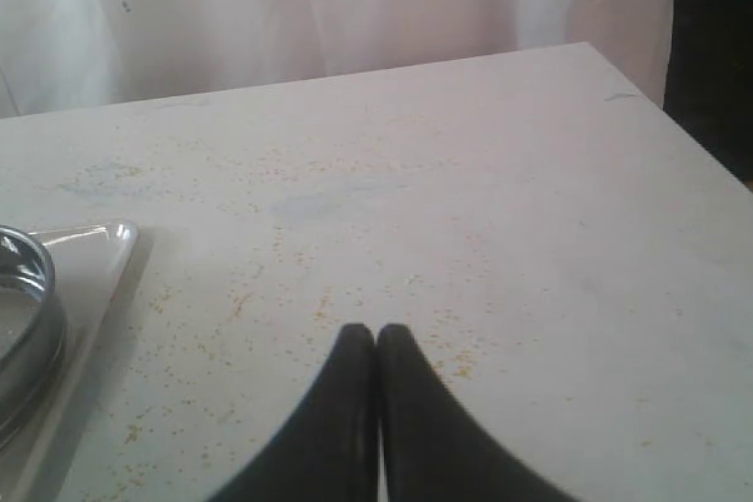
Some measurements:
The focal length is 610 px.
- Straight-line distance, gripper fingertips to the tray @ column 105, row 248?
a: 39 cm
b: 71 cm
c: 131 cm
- a
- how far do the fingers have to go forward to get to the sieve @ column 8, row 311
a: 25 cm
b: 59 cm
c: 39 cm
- a
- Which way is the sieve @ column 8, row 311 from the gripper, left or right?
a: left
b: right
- a
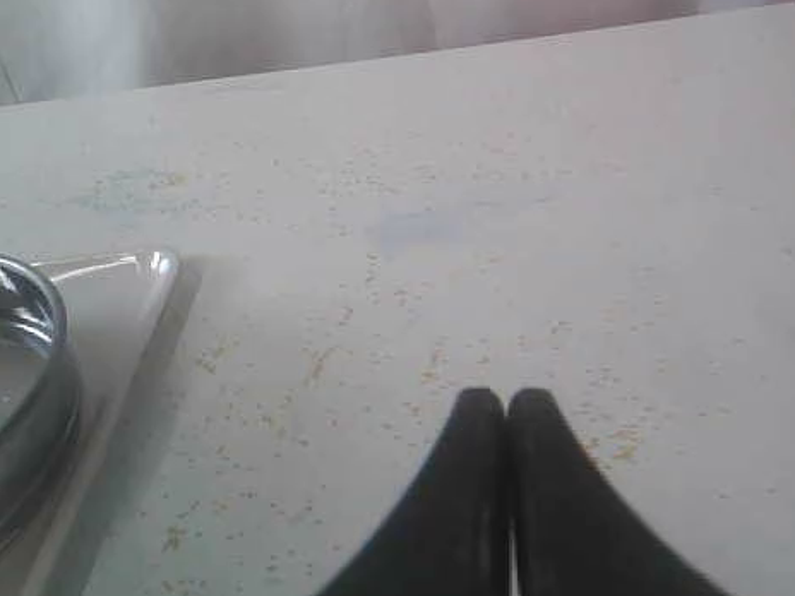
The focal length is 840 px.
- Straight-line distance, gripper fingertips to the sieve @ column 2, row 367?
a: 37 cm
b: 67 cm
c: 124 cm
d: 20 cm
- a
